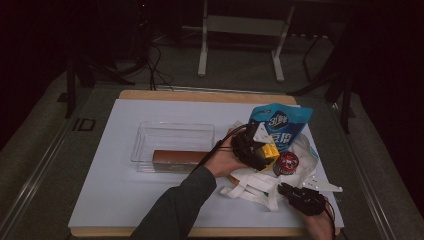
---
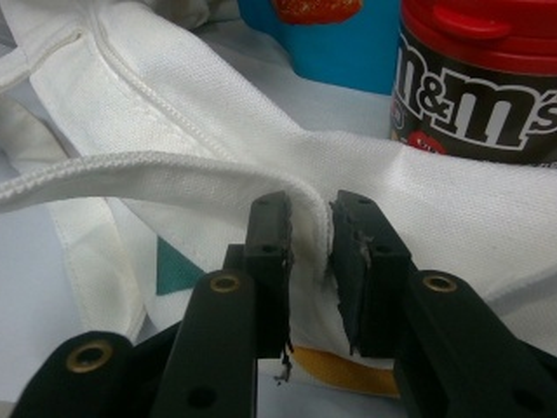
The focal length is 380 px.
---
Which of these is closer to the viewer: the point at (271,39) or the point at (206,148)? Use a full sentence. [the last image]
Depth-wise, of the point at (271,39) and the point at (206,148), the nearer is the point at (206,148).
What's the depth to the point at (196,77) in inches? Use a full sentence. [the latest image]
The distance from the camera to the point at (196,77) is 3.7 in.
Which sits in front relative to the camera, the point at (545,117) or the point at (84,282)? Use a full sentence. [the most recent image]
Looking at the point at (545,117) and the point at (84,282), what sits nearer the lens is the point at (545,117).
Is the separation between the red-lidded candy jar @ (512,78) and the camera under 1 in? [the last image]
no
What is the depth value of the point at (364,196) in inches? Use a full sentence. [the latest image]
The depth at the point at (364,196) is 4.1 in.
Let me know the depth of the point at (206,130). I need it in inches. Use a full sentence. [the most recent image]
The point at (206,130) has a depth from the camera of 3.8 in.
